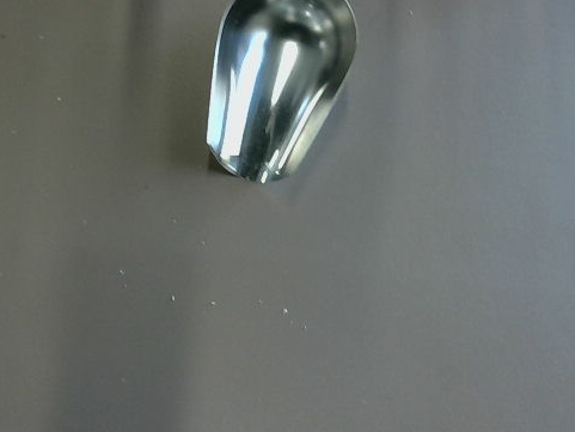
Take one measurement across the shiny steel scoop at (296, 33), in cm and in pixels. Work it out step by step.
Real size ≈ 9.3 cm
Edge pixels: (231, 5), (352, 57)
Size in pixels = √((352 − 231)² + (57 − 5)²) = 132 px
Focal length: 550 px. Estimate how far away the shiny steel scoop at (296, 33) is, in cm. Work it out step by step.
Depth = focal length × real size / size in pixels = 550 × 9.3 / 132 = 38.8 cm
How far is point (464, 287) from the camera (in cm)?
38.9
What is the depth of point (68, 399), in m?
0.386
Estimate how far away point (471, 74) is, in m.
0.415
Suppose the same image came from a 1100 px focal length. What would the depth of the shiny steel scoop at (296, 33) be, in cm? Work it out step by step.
Depth = focal length × real size / size in pixels = 1100 × 9.3 / 132 = 77.5 cm
